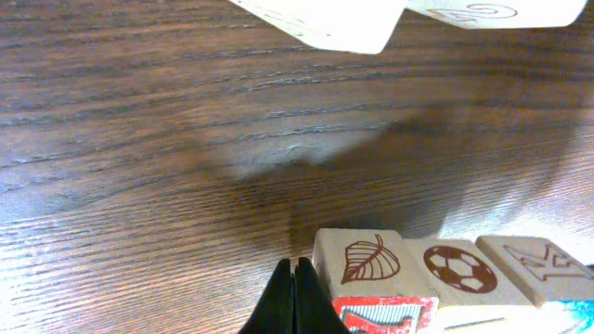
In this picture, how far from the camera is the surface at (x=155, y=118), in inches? About 2.9 inches.
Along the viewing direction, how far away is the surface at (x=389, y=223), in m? About 0.117 meters.
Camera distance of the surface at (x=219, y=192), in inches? About 3.4 inches.
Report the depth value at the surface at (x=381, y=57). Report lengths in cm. About 8.9 centimeters.
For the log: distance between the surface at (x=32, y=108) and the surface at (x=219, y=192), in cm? About 4.5 centimeters.
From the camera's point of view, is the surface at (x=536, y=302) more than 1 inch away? Yes.
